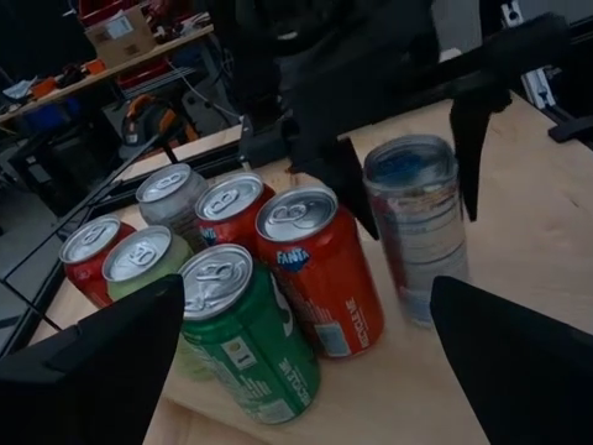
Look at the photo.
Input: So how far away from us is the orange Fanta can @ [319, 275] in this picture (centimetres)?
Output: The camera is 24.0 centimetres from the orange Fanta can @ [319, 275].
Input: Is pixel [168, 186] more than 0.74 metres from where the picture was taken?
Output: Nope
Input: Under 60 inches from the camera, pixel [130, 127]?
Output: Nope
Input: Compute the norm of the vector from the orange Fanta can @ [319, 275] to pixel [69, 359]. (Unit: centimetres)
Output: They're about 18.7 centimetres apart.
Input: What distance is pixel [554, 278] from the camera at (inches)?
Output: Its depth is about 11.7 inches.
